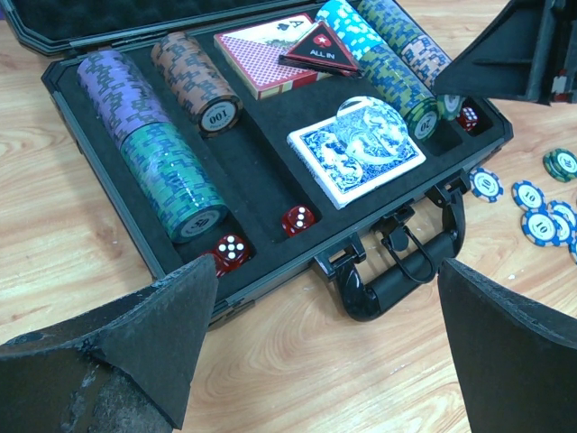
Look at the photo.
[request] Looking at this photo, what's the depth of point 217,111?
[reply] Around 28.2 centimetres.
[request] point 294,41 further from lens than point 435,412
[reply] Yes.
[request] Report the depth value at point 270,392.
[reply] Around 25.6 centimetres.
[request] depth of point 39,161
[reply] Around 30.3 centimetres.
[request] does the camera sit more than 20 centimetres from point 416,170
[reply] Yes.
